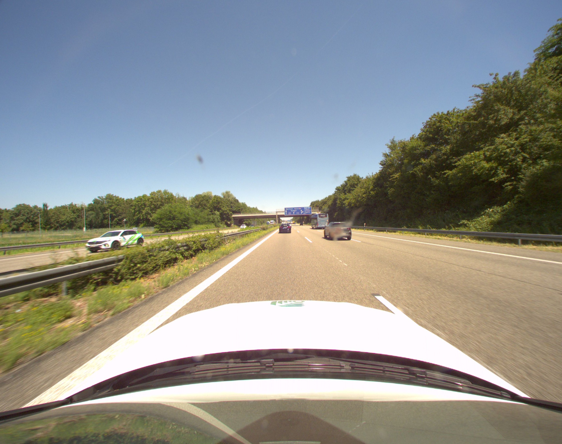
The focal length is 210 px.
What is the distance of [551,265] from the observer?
6908 millimetres

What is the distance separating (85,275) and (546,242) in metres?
20.6

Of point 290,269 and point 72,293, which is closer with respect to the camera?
point 72,293

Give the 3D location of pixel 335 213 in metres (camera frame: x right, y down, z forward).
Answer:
(17.92, -2.51, 74.83)

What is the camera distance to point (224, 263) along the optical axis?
823 cm

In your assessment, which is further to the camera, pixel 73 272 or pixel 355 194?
pixel 355 194

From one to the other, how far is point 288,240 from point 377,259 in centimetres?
1049

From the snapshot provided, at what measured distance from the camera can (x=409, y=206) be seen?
30.6 metres

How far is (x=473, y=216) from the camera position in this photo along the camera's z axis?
20.0 metres

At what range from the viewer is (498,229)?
598 inches

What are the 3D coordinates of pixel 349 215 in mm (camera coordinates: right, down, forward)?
(17712, -1326, 57605)

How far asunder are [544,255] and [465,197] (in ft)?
58.4

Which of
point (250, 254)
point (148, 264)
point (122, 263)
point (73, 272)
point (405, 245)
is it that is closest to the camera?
point (73, 272)

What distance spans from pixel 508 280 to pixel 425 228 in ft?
67.0

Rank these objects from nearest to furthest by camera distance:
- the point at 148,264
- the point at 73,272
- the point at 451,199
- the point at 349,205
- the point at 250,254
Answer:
the point at 73,272, the point at 148,264, the point at 250,254, the point at 451,199, the point at 349,205

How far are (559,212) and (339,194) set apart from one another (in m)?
63.7

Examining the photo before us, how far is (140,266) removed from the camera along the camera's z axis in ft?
20.5

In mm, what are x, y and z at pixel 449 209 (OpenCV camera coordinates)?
(19029, -1233, 24274)

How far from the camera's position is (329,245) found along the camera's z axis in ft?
46.3

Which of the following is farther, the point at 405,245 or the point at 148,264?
the point at 405,245

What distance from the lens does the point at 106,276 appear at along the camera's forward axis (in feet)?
19.5

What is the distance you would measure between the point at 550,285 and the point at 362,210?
150ft

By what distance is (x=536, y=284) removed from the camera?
4.85m
